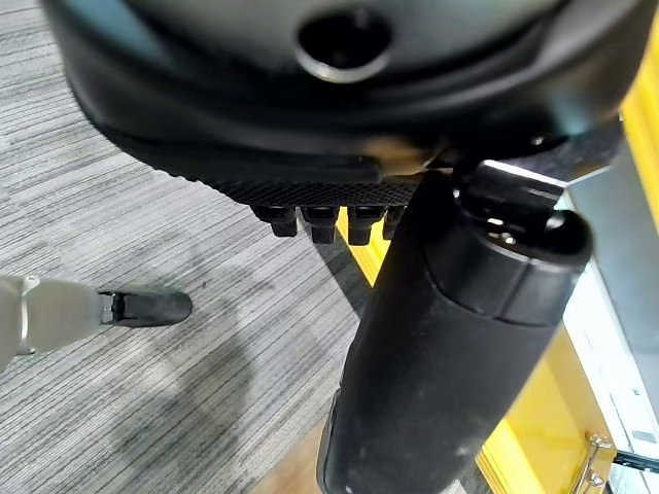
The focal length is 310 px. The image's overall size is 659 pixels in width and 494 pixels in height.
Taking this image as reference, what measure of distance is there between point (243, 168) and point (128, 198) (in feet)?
1.971

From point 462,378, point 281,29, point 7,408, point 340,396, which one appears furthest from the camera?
point 7,408

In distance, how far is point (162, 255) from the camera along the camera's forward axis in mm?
550

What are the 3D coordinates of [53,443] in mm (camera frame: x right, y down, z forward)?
(-425, 267, 447)

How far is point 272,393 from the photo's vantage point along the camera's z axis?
0.601 meters

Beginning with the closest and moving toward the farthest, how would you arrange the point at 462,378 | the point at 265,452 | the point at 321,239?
the point at 462,378 < the point at 321,239 < the point at 265,452

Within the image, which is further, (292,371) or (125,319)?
(292,371)

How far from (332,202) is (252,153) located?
0.118 feet

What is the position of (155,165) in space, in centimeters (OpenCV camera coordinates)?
(-3.9, -1.9, 6.4)

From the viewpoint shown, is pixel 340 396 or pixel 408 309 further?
pixel 340 396

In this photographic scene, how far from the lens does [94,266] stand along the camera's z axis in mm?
503

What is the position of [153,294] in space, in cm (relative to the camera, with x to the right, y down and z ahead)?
(-31.5, 5.8, 51.7)

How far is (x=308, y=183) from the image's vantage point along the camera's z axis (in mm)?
83

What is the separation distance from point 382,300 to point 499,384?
2.8 centimetres

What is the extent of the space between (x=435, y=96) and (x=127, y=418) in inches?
24.98

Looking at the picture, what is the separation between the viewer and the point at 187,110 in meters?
0.050

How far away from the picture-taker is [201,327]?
22.08 inches

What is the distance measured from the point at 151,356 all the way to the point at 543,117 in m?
0.615

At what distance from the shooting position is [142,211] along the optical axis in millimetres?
546

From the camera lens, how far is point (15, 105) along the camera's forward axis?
19.51 inches

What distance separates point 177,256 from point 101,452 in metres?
0.319

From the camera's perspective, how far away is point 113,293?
48.3cm
